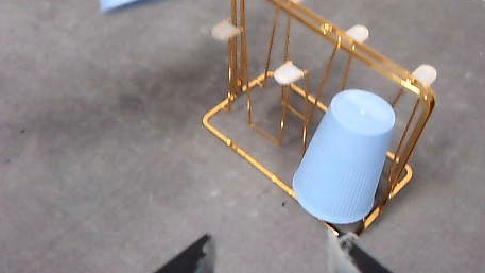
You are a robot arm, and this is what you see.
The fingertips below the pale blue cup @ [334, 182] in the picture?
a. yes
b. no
a

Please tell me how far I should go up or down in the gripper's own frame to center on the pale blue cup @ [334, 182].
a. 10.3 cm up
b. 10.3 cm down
b

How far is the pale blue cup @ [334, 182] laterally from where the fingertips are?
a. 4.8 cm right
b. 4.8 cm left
a

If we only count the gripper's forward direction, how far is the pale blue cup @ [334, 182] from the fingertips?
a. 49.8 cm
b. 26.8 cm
b

